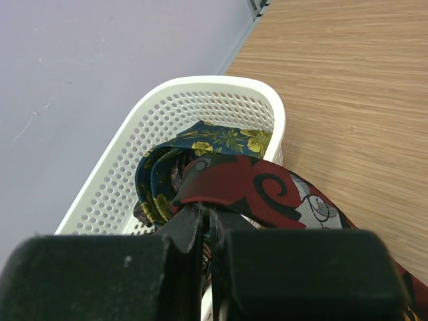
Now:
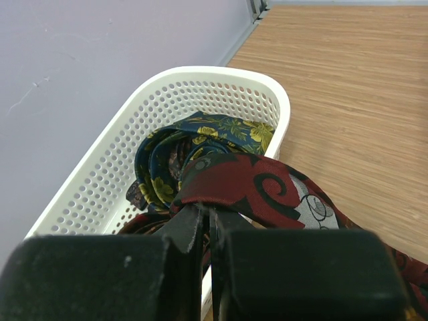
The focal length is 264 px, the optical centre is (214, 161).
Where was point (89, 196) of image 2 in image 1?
[98, 215]
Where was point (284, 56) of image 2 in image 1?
[286, 53]
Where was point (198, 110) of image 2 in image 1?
[200, 120]
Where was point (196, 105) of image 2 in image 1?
[196, 115]
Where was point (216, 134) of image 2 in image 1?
[211, 148]
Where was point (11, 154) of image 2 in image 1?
[20, 181]
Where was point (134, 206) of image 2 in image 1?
[141, 223]
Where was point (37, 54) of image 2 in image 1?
[33, 84]
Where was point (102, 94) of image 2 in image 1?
[103, 114]
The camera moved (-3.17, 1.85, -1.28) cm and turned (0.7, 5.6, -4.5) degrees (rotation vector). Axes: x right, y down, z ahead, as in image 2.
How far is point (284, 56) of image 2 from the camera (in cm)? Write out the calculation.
Same point in image 1: (286, 53)
Lens distortion: small
With the camera's turn undone = (286, 53) rotated by (-0.7, -5.6, 4.5) degrees = (266, 64)
Parallax in x = 266 - 284 = -18 px
Pixels from centre = 266 - 214 = 52 px
Depth = (focal length * move right - pixels from centre * move ahead) / parallax = (264 * (-3.17) - 52 * (-1.28)) / (-18) = (-836.88 - (-66.56)) / (-18) = -770.32 / (-18) = 42.8 cm
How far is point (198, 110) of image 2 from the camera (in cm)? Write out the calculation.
Same point in image 1: (200, 120)
Lens distortion: small
With the camera's turn undone = (200, 120) rotated by (-0.7, -5.6, 4.5) degrees = (177, 121)
Parallax in x = 177 - 198 = -21 px
Pixels from centre = 177 - 214 = -37 px
Depth = (focal length * move right - pixels from centre * move ahead) / parallax = (264 * (-3.17) - (-37) * (-1.28)) / (-21) = (-836.88 - 47.36) / (-21) = -884.24 / (-21) = 42.1 cm
